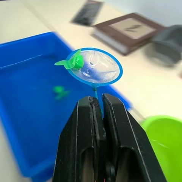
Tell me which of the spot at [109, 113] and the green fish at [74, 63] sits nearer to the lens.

The spot at [109, 113].

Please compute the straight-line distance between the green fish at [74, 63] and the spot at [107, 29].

41 centimeters.

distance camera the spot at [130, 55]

50 centimeters.

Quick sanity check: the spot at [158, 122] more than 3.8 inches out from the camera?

Yep.

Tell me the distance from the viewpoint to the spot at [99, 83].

17 centimeters.

